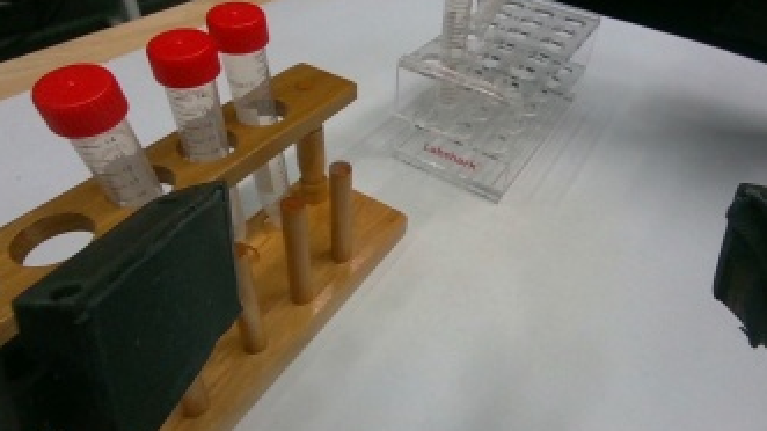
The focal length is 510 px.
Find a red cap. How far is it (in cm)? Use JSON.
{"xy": [79, 96], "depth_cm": 13.4}
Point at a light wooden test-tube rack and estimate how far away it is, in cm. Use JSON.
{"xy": [344, 228], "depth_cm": 23.3}
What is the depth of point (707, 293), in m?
0.271
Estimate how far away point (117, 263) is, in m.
0.060
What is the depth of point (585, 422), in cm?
21.2
